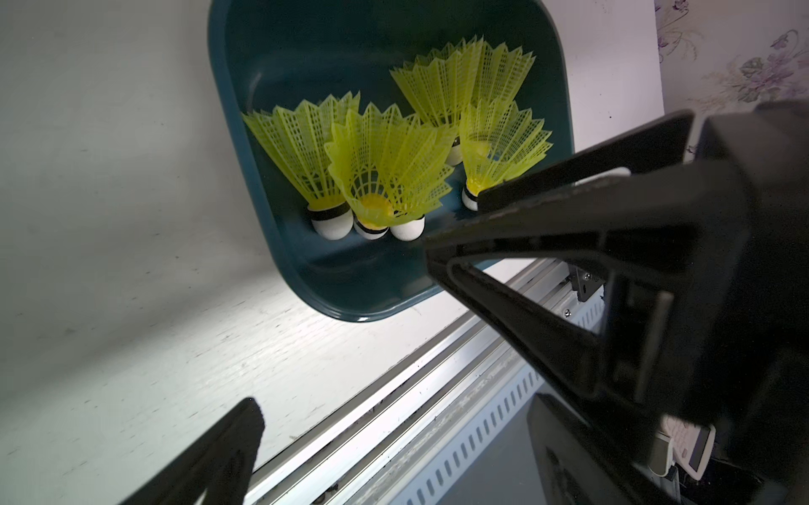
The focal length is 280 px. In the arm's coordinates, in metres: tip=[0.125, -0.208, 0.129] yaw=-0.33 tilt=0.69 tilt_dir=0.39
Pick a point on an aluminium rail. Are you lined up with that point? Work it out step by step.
Aluminium rail: at (393, 393)
Where the gripper would land if it went straight down: (311, 323)
Gap right in the image ≈ 0.066 m
Gap up in the image ≈ -0.064 m
Image right, in the arm's axes = (cos(yaw), sin(yaw)) = (cos(-0.33), sin(-0.33)) = (0.946, -0.324)
Image up, in the arm's axes = (-sin(yaw), cos(yaw)) = (0.324, 0.946)
Move = gap right × image right + gap up × image up = 0.066 × (0.946, -0.324) + (-0.064) × (0.324, 0.946) = (0.042, -0.082) m
Target = tip + move = (0.125, -0.208) + (0.042, -0.082) = (0.167, -0.290) m
Distance to move = √(0.042² + (-0.082)²) = 0.092 m
Lined up (within 0.02 m)? 0.092 ≥ 0.02, so no
